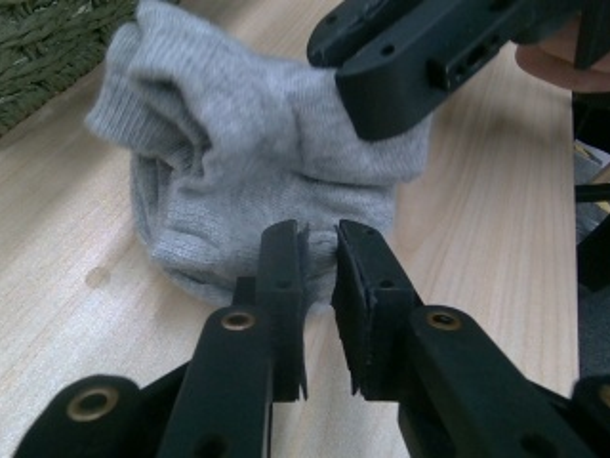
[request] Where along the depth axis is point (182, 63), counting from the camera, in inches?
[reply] I'd say 3.1 in.
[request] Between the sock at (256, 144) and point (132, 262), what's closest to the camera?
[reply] The sock at (256, 144) is nearer.
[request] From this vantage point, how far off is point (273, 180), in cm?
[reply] 9.5 cm, roughly.
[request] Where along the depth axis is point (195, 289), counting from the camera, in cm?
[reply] The depth is 10.9 cm.
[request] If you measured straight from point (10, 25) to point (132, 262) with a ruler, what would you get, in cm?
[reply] It comes to 7.0 cm.
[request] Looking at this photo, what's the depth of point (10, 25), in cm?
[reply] Roughly 10.4 cm.
